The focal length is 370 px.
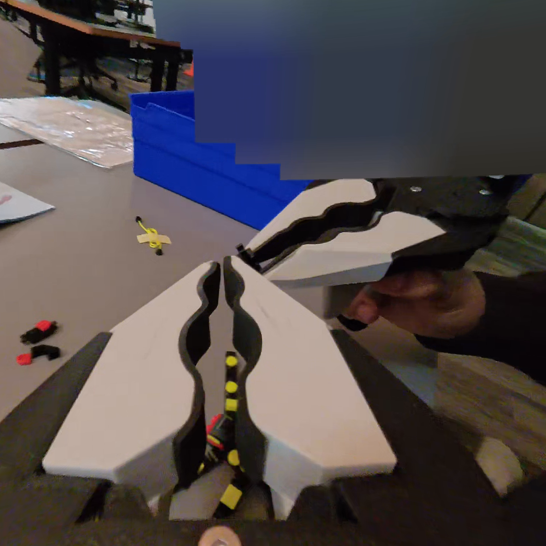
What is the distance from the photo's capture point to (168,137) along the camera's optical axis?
469 mm

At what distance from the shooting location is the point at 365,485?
6.3 cm

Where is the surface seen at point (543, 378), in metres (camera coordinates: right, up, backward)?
(0.203, -0.083, -0.310)

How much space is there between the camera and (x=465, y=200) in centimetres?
22.3

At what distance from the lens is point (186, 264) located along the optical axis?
37.5cm

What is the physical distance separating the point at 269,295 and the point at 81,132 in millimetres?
624

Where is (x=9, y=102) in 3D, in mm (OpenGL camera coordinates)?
(-463, 295, -612)

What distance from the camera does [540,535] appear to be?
0.219 metres

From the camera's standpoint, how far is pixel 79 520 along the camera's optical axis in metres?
0.051

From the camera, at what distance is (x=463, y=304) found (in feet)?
0.856

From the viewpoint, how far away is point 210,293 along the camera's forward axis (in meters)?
0.119
